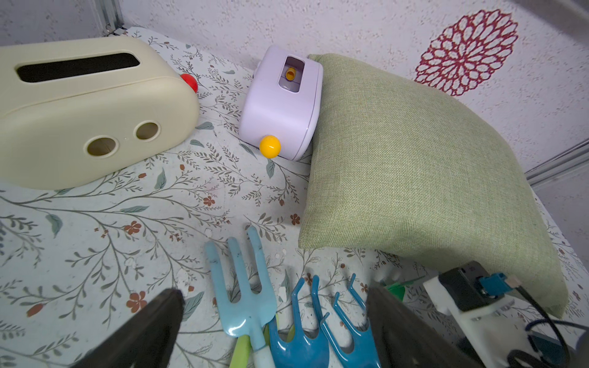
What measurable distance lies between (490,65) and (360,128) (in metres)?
0.406

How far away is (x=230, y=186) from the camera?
300 mm

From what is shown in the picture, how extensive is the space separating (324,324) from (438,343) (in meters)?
0.211

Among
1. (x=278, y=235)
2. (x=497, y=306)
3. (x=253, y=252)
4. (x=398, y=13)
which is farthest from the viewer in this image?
(x=398, y=13)

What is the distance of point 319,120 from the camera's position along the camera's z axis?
0.322 meters

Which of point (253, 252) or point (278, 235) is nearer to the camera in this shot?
point (253, 252)

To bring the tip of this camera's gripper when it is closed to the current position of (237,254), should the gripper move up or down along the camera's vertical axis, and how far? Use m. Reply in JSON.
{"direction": "down", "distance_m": 0.027}

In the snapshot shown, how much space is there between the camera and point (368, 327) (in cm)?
25.2

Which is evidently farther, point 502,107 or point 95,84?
point 502,107

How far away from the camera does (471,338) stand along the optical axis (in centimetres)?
16.8

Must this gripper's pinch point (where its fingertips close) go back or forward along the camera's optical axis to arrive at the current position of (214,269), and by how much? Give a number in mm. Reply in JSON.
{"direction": "forward", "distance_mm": 126}

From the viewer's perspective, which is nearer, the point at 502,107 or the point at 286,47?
the point at 286,47

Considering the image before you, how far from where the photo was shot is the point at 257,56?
473mm

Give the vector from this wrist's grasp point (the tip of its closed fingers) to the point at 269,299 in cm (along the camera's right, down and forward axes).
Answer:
(-1.2, 6.9, 12.9)

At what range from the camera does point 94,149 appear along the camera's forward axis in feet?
0.704

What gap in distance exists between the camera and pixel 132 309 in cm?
19.8

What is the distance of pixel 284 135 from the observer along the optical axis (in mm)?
290

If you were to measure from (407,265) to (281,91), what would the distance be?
0.308 m

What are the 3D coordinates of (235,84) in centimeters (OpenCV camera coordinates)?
(-9.3, -19.1, 42.6)

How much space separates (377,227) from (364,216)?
0.017 metres

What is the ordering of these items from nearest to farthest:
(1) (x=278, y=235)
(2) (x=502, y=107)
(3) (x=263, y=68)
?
(1) (x=278, y=235) < (3) (x=263, y=68) < (2) (x=502, y=107)

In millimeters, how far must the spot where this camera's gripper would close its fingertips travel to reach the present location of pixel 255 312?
141

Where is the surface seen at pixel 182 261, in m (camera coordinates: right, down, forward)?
(-0.110, 0.083, 0.231)

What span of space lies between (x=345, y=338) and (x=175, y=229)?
0.234 metres

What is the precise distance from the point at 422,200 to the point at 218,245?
0.762 feet

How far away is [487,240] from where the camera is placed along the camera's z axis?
222 mm

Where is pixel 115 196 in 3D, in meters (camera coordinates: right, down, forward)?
(-0.194, 0.015, 0.244)
